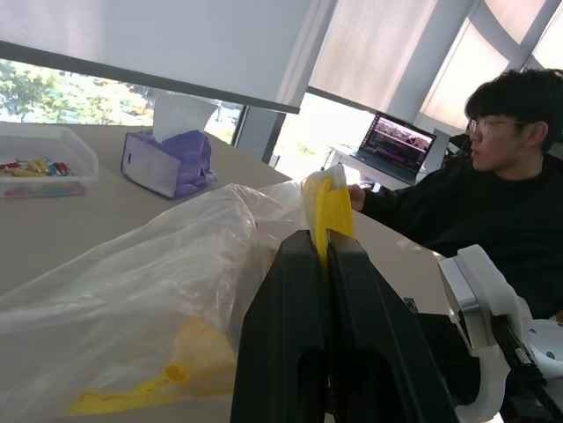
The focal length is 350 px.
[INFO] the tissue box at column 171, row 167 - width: 78 mm
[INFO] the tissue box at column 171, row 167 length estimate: 124 mm
